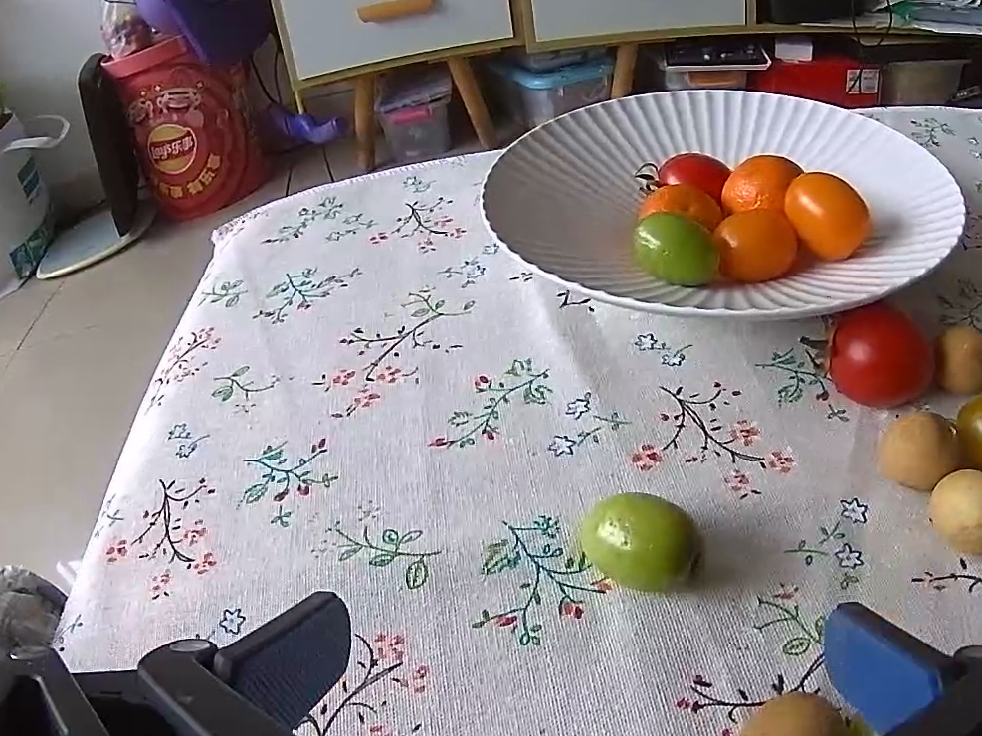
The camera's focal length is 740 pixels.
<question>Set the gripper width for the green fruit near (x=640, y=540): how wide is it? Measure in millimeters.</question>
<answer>33 mm.</answer>
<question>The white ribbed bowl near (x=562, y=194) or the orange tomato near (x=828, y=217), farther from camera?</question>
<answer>The white ribbed bowl.</answer>
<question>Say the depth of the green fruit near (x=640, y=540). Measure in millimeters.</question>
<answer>200 mm.</answer>
